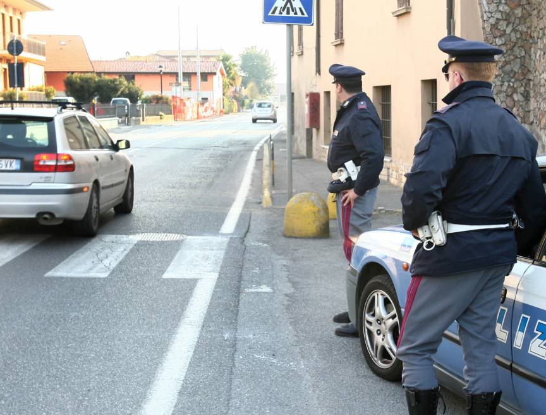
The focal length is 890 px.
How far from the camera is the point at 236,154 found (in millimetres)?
27434

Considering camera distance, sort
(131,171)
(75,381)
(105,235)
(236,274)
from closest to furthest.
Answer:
(75,381) → (236,274) → (105,235) → (131,171)

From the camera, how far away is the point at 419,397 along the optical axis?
3.88 metres

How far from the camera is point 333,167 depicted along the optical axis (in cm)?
685

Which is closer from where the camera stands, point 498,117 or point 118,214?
point 498,117

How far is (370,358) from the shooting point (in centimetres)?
544

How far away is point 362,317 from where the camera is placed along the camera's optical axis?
18.2 ft

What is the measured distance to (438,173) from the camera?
3.67 m

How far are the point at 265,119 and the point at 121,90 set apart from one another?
1180 cm

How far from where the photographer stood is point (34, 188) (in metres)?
9.77

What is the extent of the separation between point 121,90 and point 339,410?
6848 cm

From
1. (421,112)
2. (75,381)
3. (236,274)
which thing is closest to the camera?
(75,381)

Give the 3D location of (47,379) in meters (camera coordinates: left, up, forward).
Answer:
(1.33, -1.02, 5.24)

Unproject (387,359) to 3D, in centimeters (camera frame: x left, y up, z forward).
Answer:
(-68, -91, 528)

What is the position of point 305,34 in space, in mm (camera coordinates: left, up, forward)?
(-1026, 5443, 28215)

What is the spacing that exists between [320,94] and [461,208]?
21.8 m

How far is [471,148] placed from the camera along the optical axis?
3.72 meters

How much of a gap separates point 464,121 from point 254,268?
528 cm

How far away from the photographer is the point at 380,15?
1801cm

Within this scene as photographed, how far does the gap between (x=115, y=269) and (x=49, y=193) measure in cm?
159

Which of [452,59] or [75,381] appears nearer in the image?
[452,59]

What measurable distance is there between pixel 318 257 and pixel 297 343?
340 cm
